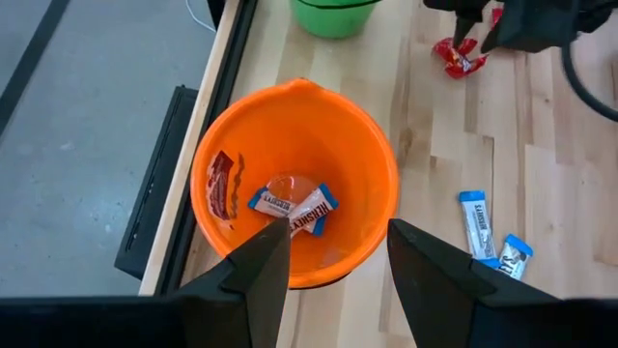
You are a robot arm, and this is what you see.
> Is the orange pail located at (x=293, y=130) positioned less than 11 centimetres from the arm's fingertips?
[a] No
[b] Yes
a
